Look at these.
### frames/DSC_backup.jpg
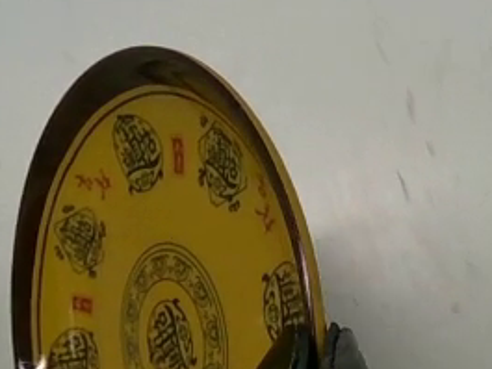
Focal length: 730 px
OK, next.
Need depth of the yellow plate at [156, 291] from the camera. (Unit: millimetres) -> Around 207 mm
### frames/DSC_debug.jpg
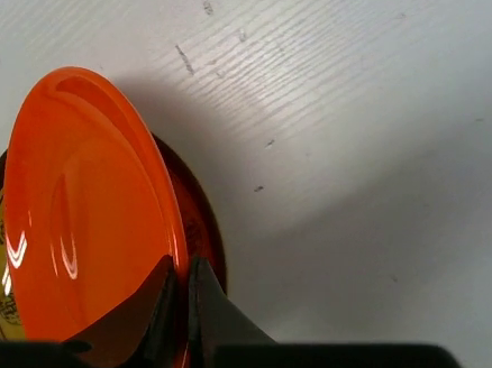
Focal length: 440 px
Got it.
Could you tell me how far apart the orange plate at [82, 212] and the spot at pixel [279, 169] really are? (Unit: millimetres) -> Around 90 mm
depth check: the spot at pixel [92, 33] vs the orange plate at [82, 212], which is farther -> The spot at pixel [92, 33]
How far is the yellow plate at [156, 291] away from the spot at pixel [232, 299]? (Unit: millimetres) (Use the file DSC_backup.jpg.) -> Around 33 mm
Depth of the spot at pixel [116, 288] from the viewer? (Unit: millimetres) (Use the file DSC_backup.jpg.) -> Around 219 mm
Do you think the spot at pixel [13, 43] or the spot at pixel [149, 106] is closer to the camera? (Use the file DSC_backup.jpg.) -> The spot at pixel [149, 106]
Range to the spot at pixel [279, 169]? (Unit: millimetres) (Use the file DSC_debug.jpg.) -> Around 206 mm
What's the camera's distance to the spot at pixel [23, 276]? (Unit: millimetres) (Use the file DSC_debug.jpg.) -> Around 190 mm
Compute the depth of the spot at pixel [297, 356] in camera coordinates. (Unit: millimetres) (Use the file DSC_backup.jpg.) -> Around 121 mm
